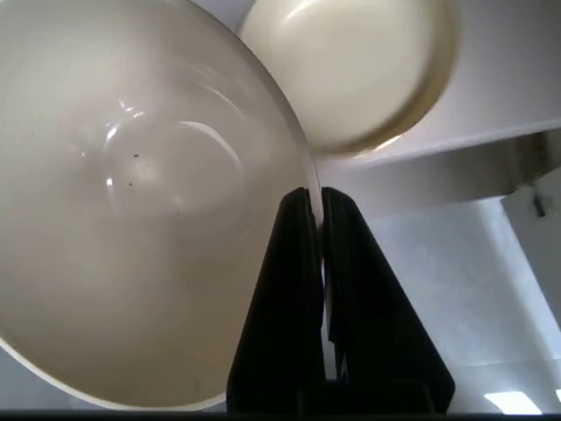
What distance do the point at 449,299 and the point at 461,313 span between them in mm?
27

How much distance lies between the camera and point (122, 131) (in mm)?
169

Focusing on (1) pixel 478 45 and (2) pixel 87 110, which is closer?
(2) pixel 87 110

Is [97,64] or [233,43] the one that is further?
[97,64]

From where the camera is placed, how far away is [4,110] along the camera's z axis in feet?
0.47

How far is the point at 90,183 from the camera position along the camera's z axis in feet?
0.56

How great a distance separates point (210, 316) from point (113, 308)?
0.04 m

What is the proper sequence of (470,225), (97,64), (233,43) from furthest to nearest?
1. (470,225)
2. (97,64)
3. (233,43)

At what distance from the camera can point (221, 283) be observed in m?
0.17

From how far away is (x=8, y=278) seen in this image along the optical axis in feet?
0.49

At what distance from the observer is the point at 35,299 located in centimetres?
15.3

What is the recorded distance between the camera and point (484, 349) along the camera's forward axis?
1.879 ft

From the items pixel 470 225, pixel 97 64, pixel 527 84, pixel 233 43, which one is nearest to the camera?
pixel 233 43

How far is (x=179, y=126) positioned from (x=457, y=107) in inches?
7.06

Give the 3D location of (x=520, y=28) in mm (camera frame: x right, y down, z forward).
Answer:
(154, -117, 238)

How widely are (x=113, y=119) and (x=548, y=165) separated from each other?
0.32 meters

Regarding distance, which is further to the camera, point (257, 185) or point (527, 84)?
point (527, 84)

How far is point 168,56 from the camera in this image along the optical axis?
0.14 metres

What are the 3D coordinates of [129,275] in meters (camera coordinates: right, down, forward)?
(-0.068, 0.029, 0.172)

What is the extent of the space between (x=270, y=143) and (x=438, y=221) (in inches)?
21.22

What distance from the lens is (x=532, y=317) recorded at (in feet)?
1.83

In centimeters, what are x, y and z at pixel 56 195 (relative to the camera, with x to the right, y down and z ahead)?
(-9.7, -0.6, 16.6)

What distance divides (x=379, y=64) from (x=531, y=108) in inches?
3.95
